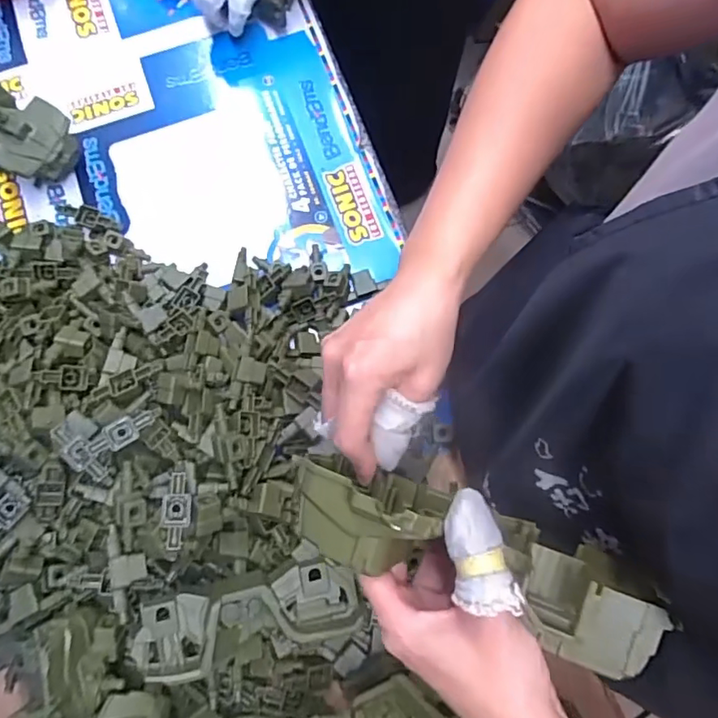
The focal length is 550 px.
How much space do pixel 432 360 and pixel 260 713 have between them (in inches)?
13.86

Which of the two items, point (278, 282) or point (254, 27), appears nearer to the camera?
point (278, 282)

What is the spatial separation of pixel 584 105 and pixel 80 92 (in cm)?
53.2

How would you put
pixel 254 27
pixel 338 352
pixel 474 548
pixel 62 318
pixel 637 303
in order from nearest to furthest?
pixel 637 303 < pixel 474 548 < pixel 338 352 < pixel 62 318 < pixel 254 27

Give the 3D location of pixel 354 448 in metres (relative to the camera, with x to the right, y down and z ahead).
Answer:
(-0.003, 0.045, 0.291)

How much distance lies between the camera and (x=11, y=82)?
1.860ft

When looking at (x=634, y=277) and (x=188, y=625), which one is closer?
(x=634, y=277)

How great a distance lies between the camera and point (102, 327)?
47.6 centimetres

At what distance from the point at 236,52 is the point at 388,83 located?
2.979ft

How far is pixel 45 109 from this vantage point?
1.636 ft

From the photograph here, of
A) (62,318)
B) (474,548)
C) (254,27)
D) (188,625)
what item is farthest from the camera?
(254,27)

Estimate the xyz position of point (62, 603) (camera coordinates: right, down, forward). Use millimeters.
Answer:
(-235, 191, 434)

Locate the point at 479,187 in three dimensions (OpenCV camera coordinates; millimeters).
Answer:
(68, -99, 311)

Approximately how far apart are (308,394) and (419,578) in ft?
0.666

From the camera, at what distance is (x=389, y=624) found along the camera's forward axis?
0.272m

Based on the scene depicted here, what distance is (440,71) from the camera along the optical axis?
1.375 m

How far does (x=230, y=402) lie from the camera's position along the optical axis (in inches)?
18.28

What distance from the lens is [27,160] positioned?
19.31 inches

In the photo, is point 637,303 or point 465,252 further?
point 465,252

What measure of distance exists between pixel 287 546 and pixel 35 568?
201 millimetres

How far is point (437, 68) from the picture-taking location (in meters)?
1.364

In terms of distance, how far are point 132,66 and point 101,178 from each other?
140 millimetres

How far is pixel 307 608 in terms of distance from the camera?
43.6 cm
